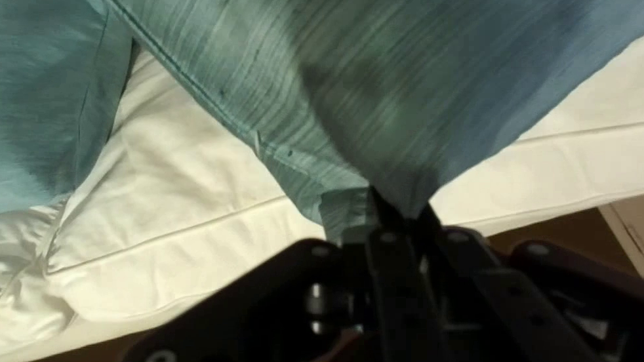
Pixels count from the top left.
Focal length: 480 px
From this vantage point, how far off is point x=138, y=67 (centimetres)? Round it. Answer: 69
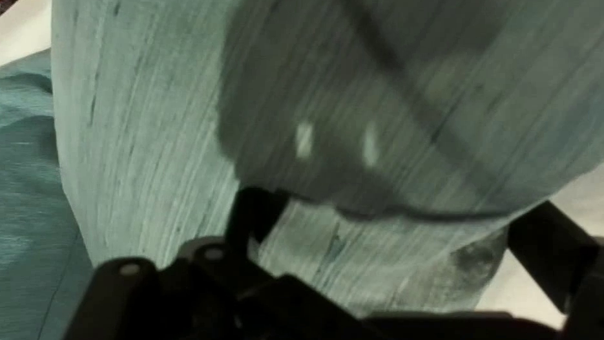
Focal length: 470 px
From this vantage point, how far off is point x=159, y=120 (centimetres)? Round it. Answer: 16
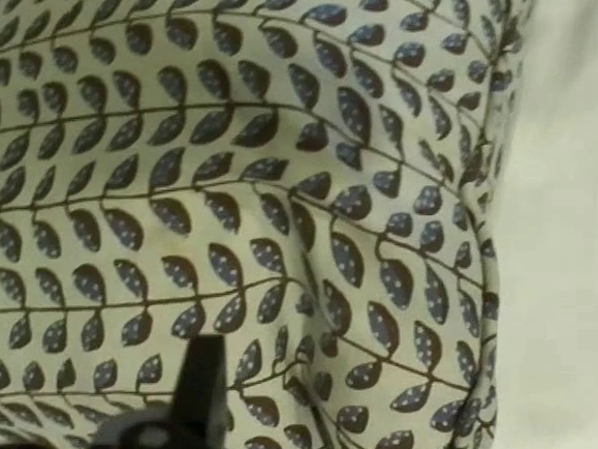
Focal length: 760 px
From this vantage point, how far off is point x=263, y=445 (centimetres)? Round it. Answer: 32
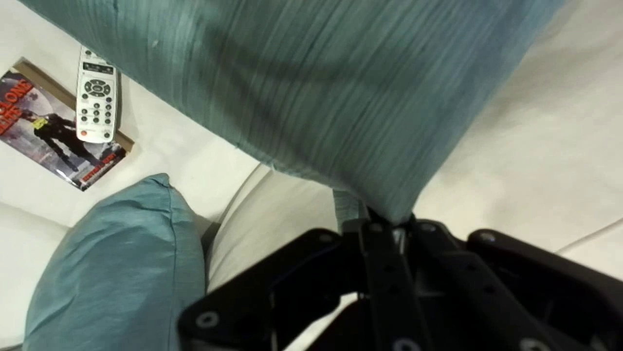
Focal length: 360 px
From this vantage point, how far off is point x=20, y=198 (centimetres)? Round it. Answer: 58
